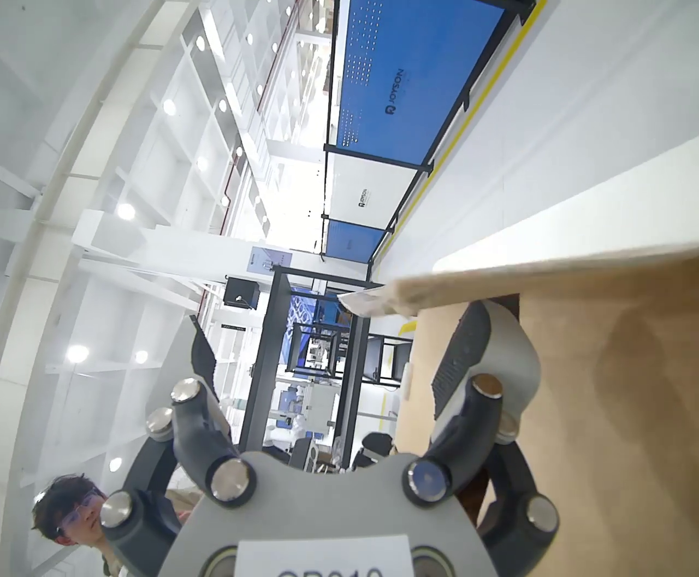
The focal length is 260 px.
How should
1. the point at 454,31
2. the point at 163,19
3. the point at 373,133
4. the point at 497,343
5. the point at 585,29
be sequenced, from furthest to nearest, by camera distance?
the point at 163,19, the point at 373,133, the point at 454,31, the point at 585,29, the point at 497,343

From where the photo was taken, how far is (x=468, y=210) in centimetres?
191.0

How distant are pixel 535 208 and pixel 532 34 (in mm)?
1145

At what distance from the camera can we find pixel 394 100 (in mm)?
2118

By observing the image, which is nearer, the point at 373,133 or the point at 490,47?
the point at 490,47

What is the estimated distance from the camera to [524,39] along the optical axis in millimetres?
1449

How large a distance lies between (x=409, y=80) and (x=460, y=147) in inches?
26.84

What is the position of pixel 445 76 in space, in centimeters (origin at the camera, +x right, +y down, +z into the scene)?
(81.0, -162.1, 189.2)

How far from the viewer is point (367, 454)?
0.402m

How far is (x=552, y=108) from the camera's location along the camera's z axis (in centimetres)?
118.1

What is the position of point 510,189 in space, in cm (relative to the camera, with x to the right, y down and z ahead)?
(98.5, -57.1, 145.7)

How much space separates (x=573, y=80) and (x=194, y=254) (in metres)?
4.498

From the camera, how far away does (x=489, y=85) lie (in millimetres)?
1834

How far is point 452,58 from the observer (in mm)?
1765

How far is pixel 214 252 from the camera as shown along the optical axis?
159.21 inches

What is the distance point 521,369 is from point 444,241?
2.344 metres

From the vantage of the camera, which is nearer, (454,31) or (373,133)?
(454,31)

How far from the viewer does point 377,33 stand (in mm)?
1666

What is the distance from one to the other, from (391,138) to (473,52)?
2.994 feet

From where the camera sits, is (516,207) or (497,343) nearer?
(497,343)

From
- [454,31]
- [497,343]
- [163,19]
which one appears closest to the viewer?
[497,343]

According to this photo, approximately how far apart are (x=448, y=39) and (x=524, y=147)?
3.297ft

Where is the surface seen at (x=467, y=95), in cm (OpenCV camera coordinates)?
(103.9, -156.4, 201.1)
